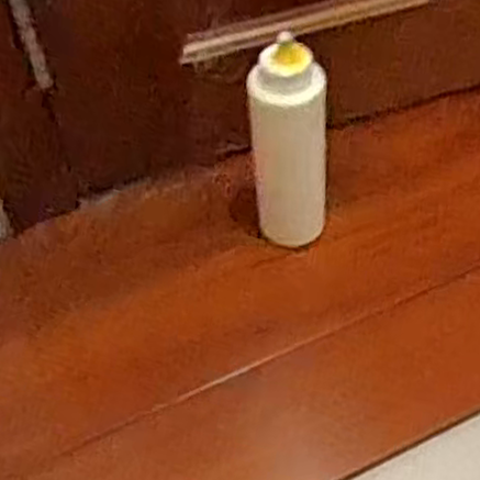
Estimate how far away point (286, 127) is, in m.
0.699
